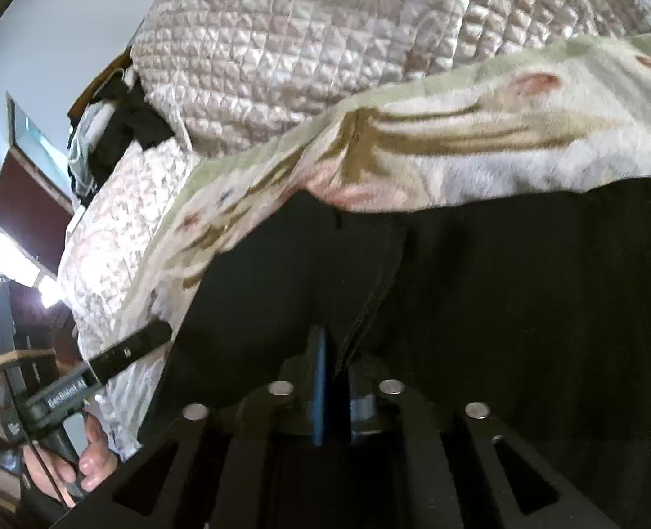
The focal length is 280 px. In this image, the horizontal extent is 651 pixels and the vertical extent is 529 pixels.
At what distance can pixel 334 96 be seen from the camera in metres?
0.377

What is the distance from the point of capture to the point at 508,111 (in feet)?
0.562

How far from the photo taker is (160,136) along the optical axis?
1.618ft

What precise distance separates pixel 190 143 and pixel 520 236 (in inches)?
23.74

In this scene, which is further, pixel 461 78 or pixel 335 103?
pixel 335 103

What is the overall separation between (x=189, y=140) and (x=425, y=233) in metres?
0.559

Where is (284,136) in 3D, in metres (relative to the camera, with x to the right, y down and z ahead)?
(-0.069, -0.213, 0.424)

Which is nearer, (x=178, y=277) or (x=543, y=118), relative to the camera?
(x=543, y=118)

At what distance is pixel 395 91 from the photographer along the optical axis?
0.292 metres

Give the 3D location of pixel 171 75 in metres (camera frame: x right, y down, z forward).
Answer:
(-0.332, -0.401, 0.420)

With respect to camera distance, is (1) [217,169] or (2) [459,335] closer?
(2) [459,335]

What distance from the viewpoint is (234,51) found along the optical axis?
363 mm

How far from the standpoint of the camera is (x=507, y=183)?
0.136 m

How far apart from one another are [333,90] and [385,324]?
0.387 meters

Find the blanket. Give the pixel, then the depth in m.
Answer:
(492, 115), 0.181 m

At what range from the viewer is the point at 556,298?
8.1 cm

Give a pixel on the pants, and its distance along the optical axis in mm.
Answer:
(492, 286), 102 mm

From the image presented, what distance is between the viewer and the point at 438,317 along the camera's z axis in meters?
0.110

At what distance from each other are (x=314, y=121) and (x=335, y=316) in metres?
0.346
